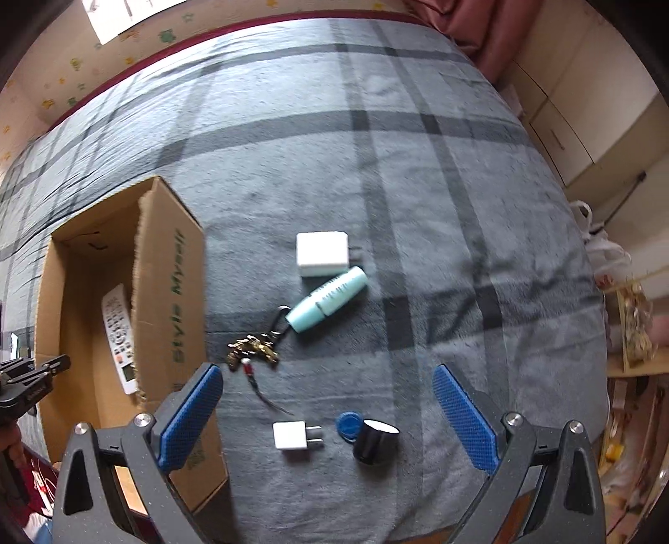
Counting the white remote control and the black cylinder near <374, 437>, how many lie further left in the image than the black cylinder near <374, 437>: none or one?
one
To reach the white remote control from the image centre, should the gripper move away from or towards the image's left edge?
towards
